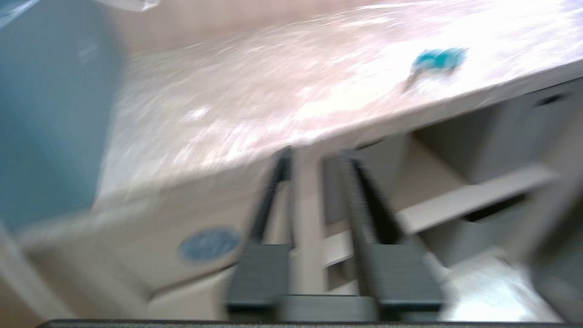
The picture puts point (457, 68) at a depth of 0.483 m.
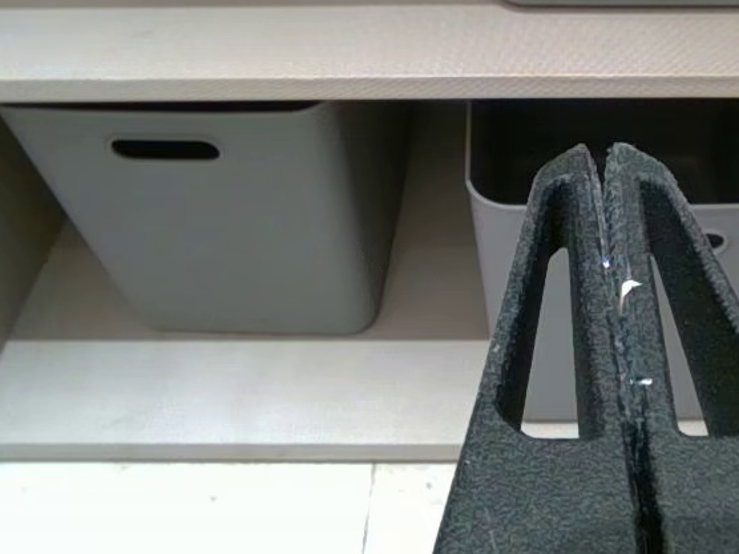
The picture puts point (363, 380) at a depth of 0.819 m.
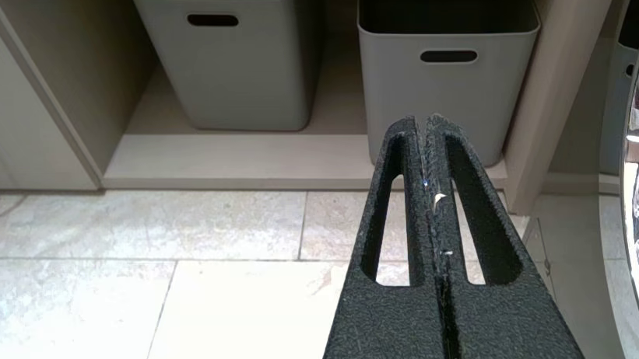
The picture puts point (375, 78) at a depth of 0.730 m.
